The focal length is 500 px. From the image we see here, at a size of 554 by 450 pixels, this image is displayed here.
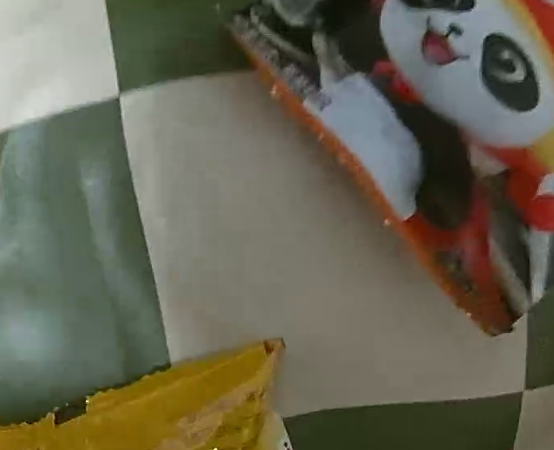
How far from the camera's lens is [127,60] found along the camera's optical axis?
92 millimetres

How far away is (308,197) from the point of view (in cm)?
9.1

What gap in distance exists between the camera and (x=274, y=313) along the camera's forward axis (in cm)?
9.0

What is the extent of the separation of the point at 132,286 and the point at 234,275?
0.019 m

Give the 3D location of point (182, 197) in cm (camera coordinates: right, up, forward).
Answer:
(-1.7, 0.5, 9.1)

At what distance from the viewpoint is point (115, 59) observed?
3.62 inches

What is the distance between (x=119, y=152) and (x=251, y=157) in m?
0.025

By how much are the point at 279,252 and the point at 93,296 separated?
0.118 ft

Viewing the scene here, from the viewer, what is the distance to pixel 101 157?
9.1cm

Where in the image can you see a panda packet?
(502, 110)

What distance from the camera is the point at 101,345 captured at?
89 millimetres

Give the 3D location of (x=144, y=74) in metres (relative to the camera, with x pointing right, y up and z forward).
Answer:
(-0.024, 0.030, 0.092)

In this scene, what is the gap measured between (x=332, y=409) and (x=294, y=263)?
0.028m

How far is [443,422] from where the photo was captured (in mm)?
89

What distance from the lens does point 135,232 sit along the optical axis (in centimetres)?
9.1
